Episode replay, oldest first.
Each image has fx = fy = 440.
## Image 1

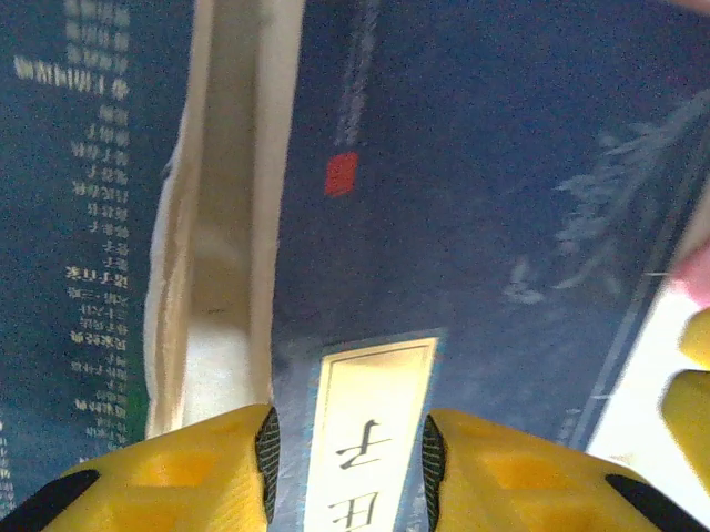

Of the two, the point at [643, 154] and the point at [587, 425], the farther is the point at [587, 425].
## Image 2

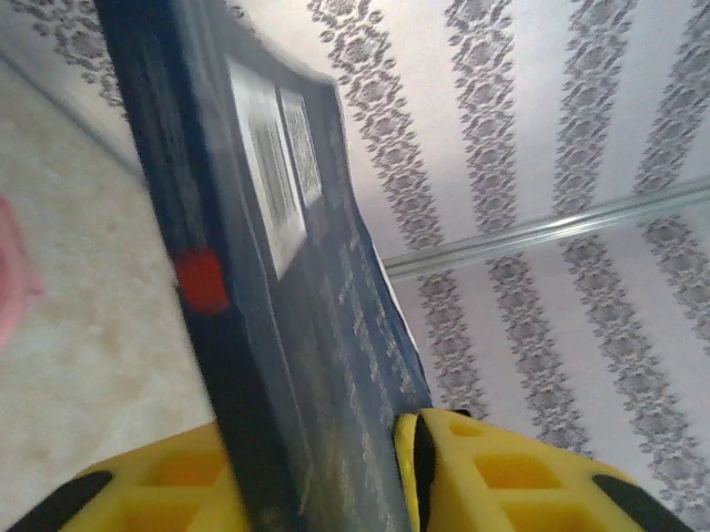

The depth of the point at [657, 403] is 643 millimeters.
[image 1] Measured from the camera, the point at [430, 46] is 84 millimeters away.
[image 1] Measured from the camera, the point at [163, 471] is 72 millimeters away.
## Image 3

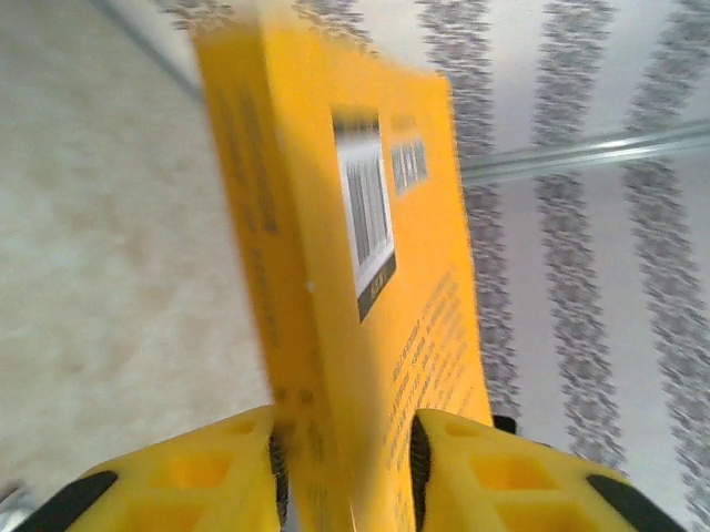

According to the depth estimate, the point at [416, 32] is 513 millimeters from the camera.
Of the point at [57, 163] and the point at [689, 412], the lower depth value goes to the point at [57, 163].
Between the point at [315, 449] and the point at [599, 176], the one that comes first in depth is the point at [315, 449].
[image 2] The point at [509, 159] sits 669 millimeters from the camera.
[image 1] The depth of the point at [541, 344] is 128 millimeters.
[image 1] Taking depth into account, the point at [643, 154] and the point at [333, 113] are 82 millimeters apart.
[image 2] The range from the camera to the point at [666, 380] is 651 millimeters.
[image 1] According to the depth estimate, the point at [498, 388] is 130 millimeters from the camera.
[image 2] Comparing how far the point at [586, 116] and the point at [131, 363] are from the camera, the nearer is the point at [131, 363].
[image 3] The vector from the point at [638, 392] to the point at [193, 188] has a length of 691 millimeters.
